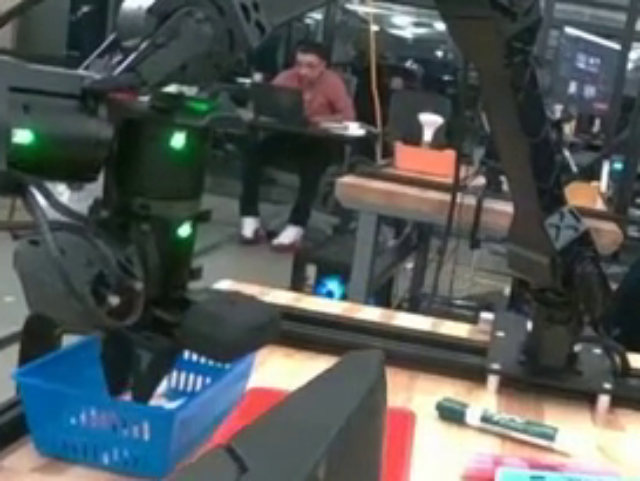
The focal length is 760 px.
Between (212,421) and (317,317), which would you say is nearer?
(212,421)

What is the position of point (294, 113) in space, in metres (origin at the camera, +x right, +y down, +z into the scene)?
(-0.108, -0.614, 3.791)

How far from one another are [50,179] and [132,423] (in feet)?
0.51

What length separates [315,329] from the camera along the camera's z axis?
2.608 feet

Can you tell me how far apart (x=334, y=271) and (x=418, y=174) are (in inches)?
27.58

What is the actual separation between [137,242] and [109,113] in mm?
77

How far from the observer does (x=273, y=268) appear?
370.9cm

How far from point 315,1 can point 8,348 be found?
8.956ft

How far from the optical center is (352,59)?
4.03 meters

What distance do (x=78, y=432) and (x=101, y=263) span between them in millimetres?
120

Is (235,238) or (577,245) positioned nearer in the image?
(577,245)

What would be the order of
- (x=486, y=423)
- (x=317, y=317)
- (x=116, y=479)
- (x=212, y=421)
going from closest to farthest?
(x=116, y=479) < (x=212, y=421) < (x=486, y=423) < (x=317, y=317)

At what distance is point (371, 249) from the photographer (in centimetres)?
209.7

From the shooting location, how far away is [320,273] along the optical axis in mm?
2738

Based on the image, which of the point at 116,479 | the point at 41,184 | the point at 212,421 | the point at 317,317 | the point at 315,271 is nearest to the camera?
the point at 41,184

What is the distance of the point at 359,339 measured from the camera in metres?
0.77

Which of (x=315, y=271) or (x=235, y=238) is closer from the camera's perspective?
(x=315, y=271)

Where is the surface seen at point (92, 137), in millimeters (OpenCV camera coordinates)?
(-126, -59, 465)

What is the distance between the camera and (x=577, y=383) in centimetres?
68.8

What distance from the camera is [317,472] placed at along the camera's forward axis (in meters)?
0.07

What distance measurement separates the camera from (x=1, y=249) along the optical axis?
422.0 cm

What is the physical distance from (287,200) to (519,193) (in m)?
3.53

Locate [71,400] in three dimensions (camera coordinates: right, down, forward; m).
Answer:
(-0.150, 0.099, 0.502)
